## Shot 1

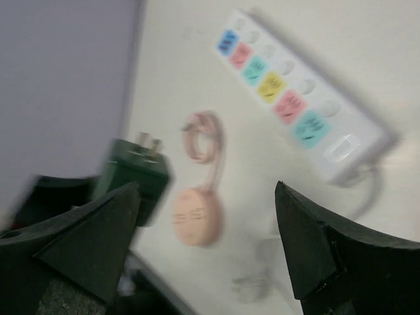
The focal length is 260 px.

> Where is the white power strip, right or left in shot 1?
Right
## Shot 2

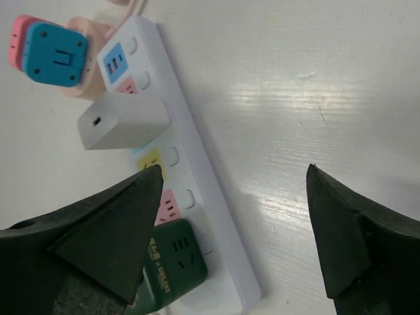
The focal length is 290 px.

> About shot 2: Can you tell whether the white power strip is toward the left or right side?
Left
